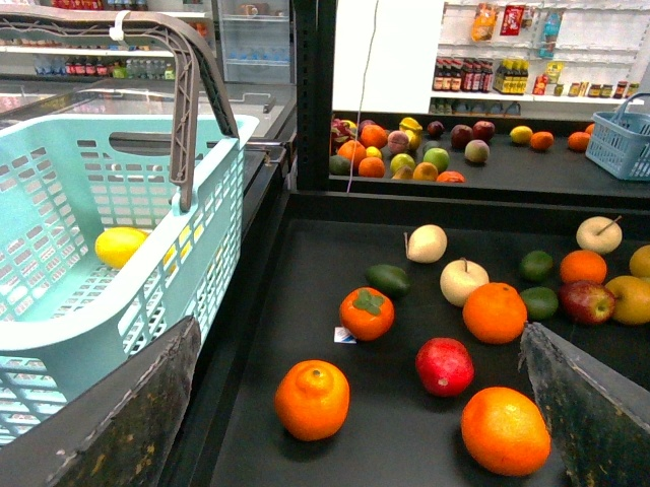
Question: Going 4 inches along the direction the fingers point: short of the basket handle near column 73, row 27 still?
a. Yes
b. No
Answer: a. Yes

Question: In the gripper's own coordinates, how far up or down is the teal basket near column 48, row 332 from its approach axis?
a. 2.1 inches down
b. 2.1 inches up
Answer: a. 2.1 inches down

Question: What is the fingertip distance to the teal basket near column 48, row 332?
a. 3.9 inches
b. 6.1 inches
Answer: b. 6.1 inches

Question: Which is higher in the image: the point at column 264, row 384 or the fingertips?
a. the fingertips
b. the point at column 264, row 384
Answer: a. the fingertips

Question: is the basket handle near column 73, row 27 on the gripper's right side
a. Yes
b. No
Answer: b. No

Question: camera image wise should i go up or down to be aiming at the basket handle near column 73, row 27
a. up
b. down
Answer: a. up

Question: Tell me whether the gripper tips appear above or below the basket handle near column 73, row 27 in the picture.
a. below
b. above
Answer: a. below

